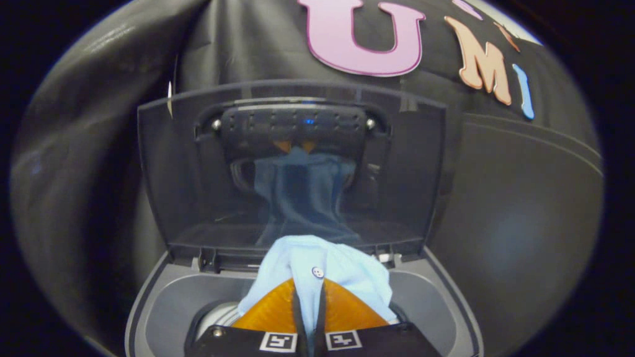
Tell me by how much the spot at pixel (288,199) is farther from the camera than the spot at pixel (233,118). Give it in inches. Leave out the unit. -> 2
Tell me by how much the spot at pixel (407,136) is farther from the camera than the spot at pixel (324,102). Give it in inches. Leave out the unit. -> 1
